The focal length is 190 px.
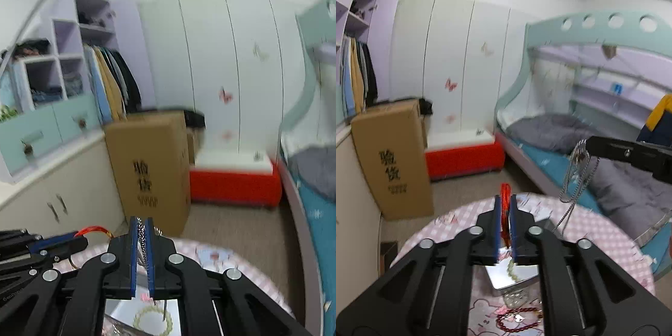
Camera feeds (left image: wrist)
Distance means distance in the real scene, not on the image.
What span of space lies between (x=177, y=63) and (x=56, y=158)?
3.934 ft

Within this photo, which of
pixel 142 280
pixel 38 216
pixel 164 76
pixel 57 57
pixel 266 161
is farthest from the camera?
pixel 164 76

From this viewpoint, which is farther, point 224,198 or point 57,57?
point 224,198

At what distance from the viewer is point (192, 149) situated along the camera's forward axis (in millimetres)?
1389

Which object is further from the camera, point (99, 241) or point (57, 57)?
point (99, 241)

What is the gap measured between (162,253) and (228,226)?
1386 millimetres

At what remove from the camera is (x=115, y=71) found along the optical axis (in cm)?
123.1

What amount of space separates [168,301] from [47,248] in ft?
0.78

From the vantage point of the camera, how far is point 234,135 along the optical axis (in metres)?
1.54

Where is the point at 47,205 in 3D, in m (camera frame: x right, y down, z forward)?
(-0.553, 0.170, 0.717)

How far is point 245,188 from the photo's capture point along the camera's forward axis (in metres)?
1.34

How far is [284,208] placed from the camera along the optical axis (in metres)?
1.38

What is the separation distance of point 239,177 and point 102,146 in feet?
3.23

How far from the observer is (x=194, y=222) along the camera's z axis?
1416 millimetres

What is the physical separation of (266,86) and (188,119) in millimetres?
739

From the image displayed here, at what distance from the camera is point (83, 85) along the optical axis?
1.08 meters

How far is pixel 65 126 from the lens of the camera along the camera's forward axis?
0.91 m

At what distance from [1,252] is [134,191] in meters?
1.10

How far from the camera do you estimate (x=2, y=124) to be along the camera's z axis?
1.810 feet

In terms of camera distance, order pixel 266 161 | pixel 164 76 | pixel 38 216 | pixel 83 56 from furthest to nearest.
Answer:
pixel 164 76, pixel 266 161, pixel 83 56, pixel 38 216

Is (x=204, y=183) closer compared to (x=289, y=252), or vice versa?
(x=289, y=252)

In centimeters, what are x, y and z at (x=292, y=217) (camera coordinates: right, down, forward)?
(106.3, 38.8, 126.7)

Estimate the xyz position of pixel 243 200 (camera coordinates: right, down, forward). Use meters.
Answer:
(0.606, 0.245, 1.391)
